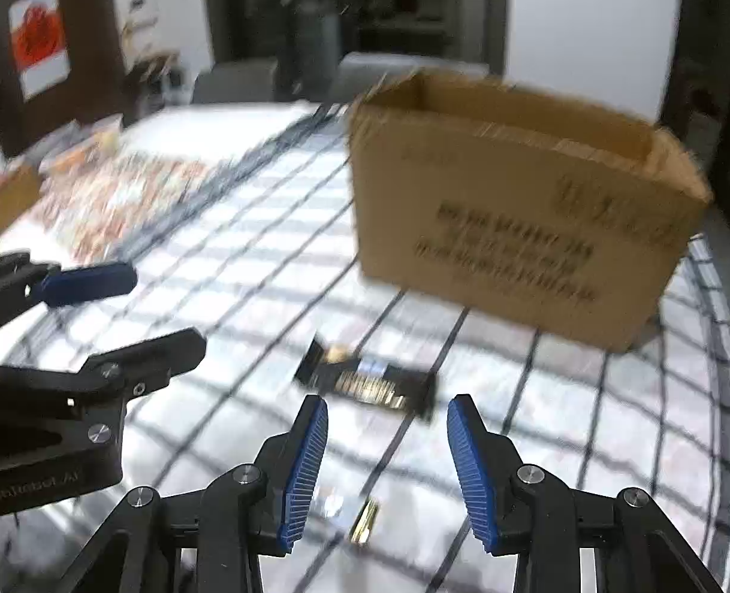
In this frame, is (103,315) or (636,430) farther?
(103,315)

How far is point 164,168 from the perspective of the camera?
59.1 cm

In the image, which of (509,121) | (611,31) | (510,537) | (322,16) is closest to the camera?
(510,537)

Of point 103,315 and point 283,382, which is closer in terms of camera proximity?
point 283,382

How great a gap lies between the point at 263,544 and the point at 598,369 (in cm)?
26.4

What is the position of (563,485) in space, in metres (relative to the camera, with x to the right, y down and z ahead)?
(0.045, 0.044, 0.068)

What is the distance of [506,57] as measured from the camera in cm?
106.5

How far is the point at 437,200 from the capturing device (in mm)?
229

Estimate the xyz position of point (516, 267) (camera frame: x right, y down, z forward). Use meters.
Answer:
(0.102, -0.020, 0.234)

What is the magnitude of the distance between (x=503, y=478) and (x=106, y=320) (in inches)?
15.00

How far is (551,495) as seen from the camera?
0.215 ft

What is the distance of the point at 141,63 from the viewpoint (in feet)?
5.312

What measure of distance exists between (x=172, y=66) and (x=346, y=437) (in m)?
2.413

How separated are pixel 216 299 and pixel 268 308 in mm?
56

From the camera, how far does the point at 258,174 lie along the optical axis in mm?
505

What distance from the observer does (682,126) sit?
1884mm

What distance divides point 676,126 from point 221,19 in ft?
10.867

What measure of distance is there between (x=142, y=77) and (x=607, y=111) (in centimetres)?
240.5

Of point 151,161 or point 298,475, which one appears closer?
point 298,475

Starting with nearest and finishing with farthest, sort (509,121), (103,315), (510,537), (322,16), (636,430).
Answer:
1. (510,537)
2. (636,430)
3. (509,121)
4. (103,315)
5. (322,16)

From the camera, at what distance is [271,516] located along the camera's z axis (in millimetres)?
65

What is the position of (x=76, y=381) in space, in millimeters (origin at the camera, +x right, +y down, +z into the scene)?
(-89, 25, 85)

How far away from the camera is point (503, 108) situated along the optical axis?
0.287 m
